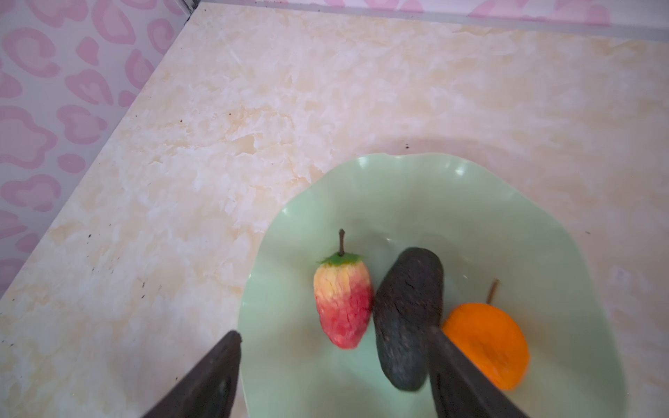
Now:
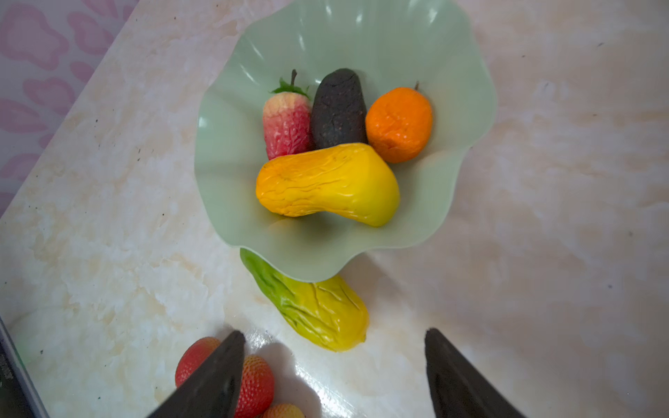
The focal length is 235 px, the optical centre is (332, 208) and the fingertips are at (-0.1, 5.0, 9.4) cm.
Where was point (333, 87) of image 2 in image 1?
[411, 289]
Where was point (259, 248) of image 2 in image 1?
out of view
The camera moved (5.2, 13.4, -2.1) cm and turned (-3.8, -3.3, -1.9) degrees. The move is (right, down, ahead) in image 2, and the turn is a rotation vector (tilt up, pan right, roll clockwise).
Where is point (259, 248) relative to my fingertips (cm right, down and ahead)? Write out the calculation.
In image 1: out of view, so can't triangulate
Depth by eye ≈ 16.1 cm
Right of the camera = (x − centre x) × depth / focal length = (259 − 332) × 16.1 / 235 = -5.0 cm
Down from the camera = (y − centre y) × depth / focal length = (248 − 208) × 16.1 / 235 = 2.7 cm
From the fingertips = (right, down, depth) − fingertips = (-5.0, 2.7, 16.1) − (-0.1, 5.0, 9.4) = (-4.9, -2.3, 6.7) cm
Would closing now pinch that exact spot? no
